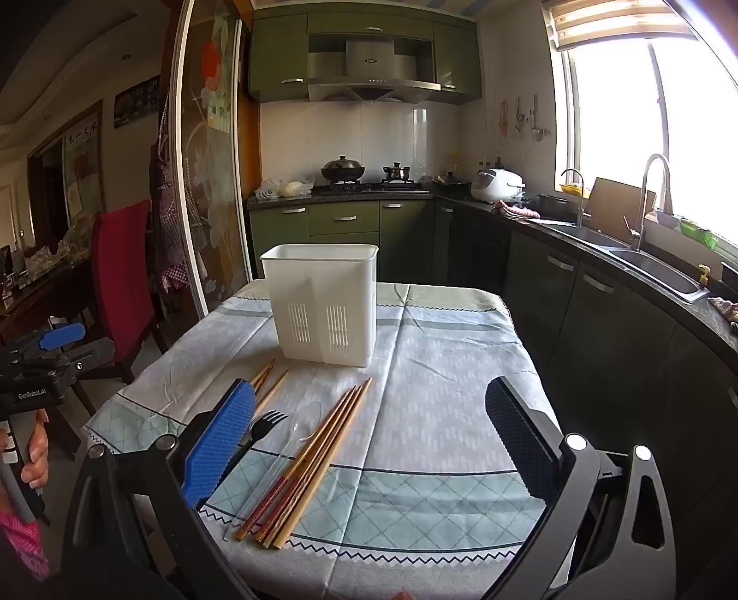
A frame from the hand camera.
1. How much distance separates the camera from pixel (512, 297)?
Around 3.7 ft.
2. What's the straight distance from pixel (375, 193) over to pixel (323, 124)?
Around 2.8 ft.
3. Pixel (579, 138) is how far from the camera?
Around 3.6 ft.
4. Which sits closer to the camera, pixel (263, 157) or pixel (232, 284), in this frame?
Pixel (232, 284).
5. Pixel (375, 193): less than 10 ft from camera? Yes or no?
Yes.
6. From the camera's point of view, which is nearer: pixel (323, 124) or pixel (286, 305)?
Pixel (286, 305).
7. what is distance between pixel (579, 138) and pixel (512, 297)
Around 3.7 ft.
